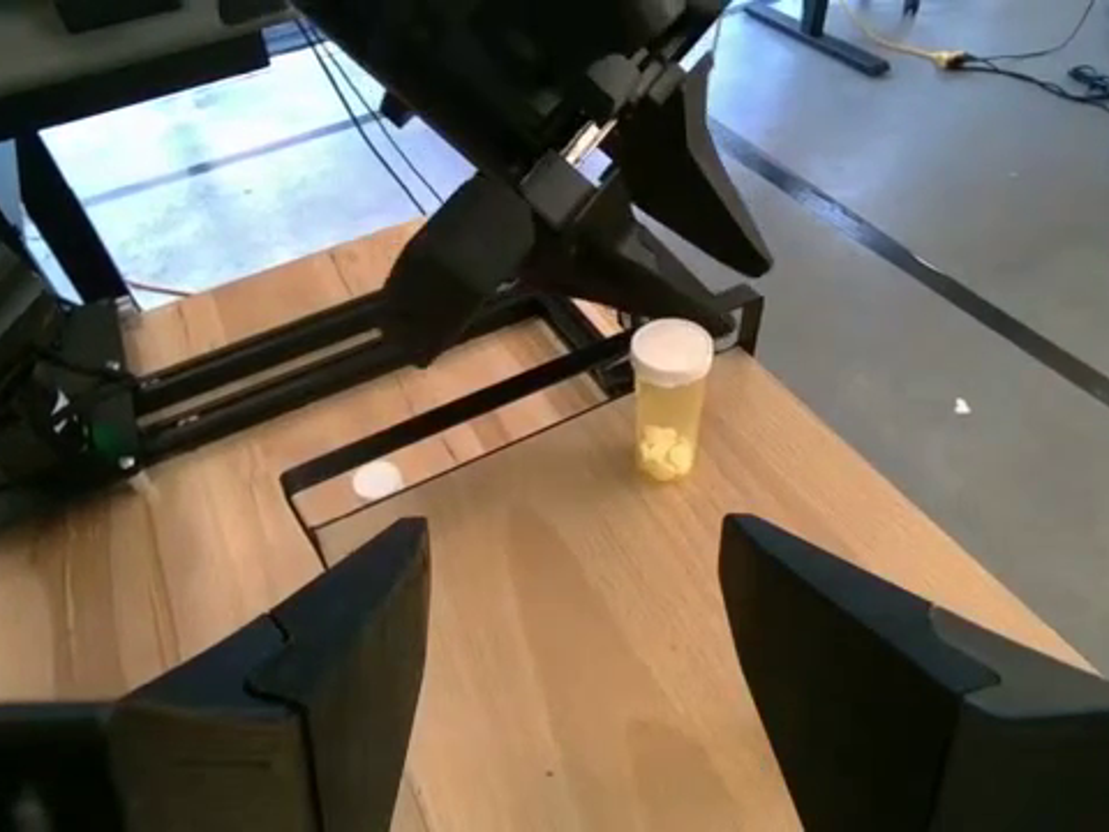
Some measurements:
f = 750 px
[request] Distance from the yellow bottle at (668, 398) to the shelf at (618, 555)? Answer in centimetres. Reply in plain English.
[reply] 6 centimetres or so.
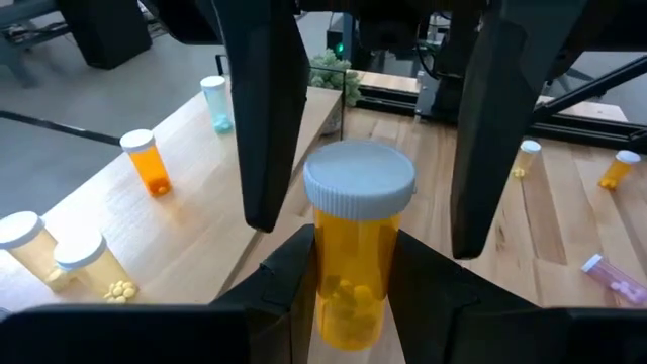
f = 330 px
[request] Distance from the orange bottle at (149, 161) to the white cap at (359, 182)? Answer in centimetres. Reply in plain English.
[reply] 27 centimetres or so.
